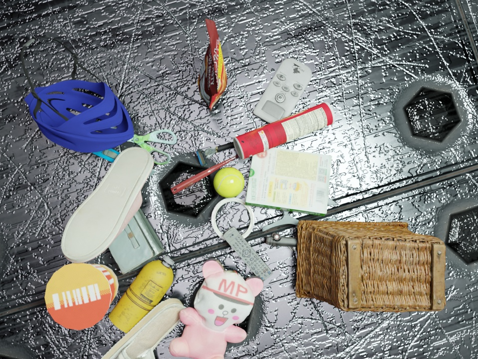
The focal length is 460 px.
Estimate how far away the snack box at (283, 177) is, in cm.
96.3
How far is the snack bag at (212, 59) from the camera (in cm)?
90.6
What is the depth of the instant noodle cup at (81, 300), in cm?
92.1
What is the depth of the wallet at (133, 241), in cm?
96.6
